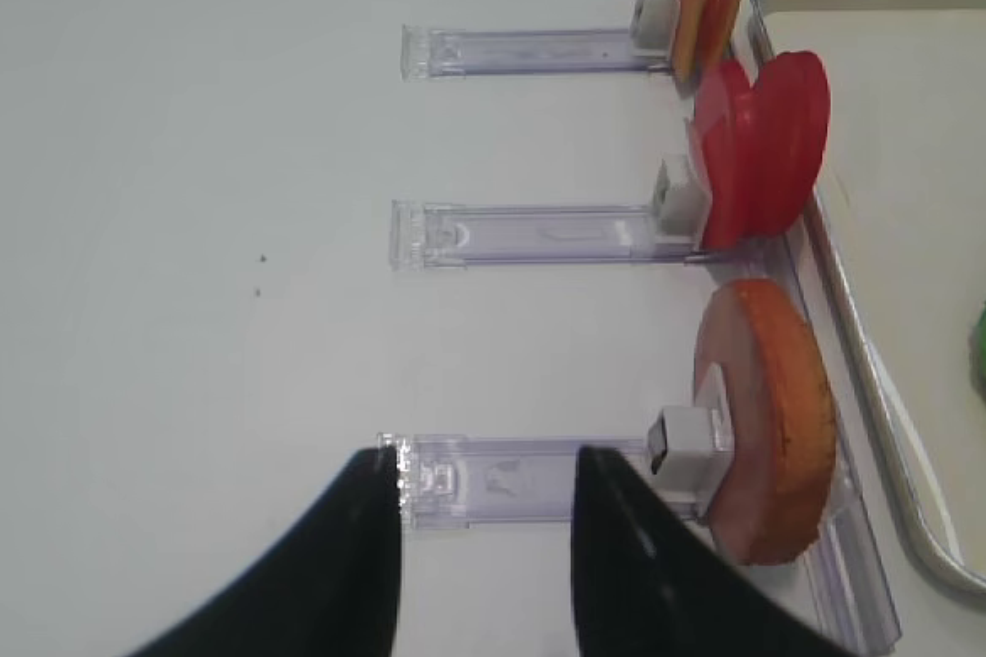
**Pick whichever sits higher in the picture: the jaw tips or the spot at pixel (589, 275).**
the spot at pixel (589, 275)

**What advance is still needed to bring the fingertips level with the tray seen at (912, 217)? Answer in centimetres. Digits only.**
27.9

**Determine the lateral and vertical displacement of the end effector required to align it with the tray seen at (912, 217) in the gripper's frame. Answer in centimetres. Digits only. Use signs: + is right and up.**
[20.8, -4.4]

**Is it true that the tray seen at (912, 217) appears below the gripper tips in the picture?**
no

